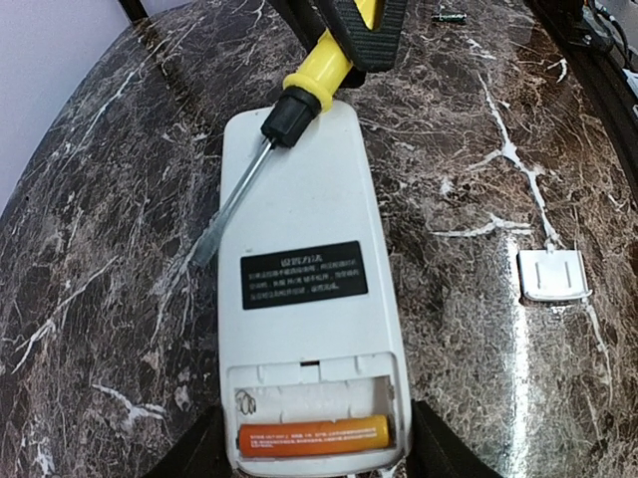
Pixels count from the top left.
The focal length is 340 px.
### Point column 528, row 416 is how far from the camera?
Around 14.8 cm.

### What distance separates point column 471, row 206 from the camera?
Around 21.4 cm.

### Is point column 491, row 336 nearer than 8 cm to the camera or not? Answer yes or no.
No.

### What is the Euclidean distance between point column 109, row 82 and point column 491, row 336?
Around 55.6 cm.

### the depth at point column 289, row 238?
Around 10.5 cm.

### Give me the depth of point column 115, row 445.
Around 18.1 cm.

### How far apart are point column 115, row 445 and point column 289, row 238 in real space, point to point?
Around 20.8 cm.

